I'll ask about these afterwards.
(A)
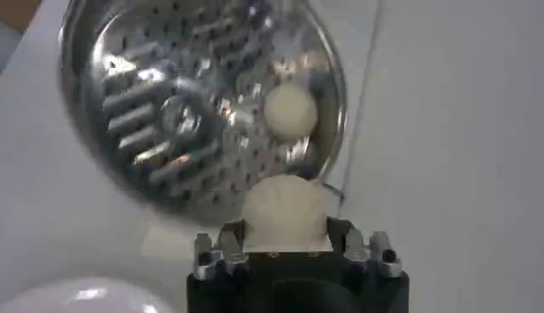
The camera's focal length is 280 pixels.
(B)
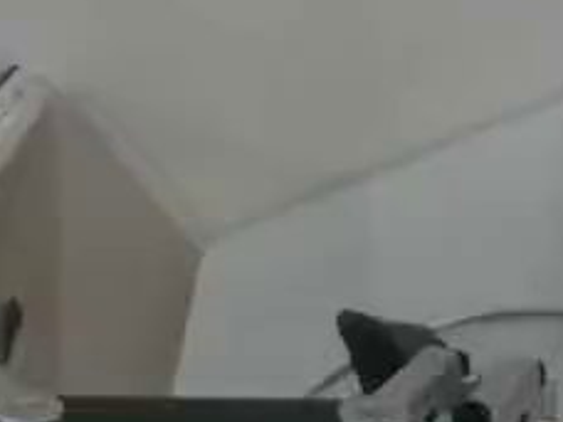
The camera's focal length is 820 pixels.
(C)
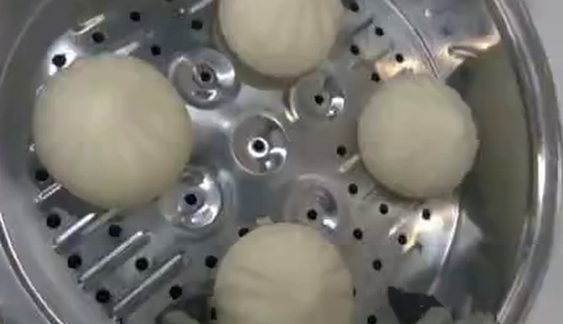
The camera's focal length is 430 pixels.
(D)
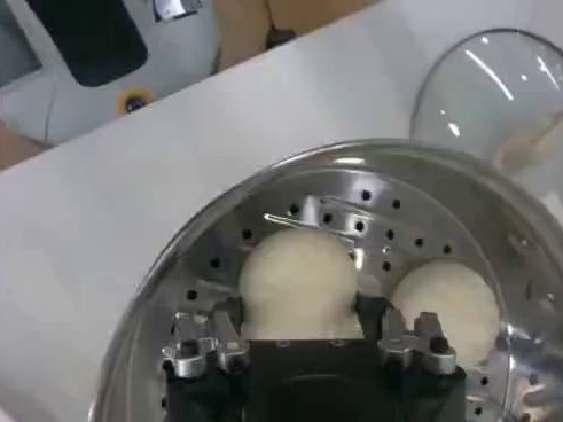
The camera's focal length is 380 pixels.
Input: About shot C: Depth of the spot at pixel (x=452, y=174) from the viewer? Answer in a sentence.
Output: The picture puts the spot at pixel (x=452, y=174) at a depth of 9.7 inches.
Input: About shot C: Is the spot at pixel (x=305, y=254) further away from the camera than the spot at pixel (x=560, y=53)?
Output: nope
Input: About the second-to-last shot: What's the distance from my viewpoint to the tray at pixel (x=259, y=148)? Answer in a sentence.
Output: Seen from the camera, the tray at pixel (x=259, y=148) lies at a depth of 10.0 inches.
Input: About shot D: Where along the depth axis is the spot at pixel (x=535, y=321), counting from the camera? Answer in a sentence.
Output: In camera coordinates, the spot at pixel (x=535, y=321) has a depth of 10.0 inches.
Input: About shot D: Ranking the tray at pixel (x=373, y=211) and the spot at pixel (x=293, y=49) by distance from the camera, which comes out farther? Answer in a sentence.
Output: Of the tray at pixel (x=373, y=211) and the spot at pixel (x=293, y=49), the more distant from the viewpoint is the spot at pixel (x=293, y=49).
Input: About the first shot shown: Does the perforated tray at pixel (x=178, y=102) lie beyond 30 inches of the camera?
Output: nope
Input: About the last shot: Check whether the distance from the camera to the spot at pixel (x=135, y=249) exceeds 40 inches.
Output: nope
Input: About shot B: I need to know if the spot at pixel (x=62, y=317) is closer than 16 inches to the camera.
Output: nope
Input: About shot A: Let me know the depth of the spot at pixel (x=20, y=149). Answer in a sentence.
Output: The z-distance from the camera to the spot at pixel (x=20, y=149) is 14.8 inches.
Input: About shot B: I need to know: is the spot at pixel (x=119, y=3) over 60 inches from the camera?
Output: nope
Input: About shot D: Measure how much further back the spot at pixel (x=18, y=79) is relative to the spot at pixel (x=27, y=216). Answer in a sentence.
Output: The spot at pixel (x=18, y=79) sits deeper in the scene than the spot at pixel (x=27, y=216), by 18.0 inches.
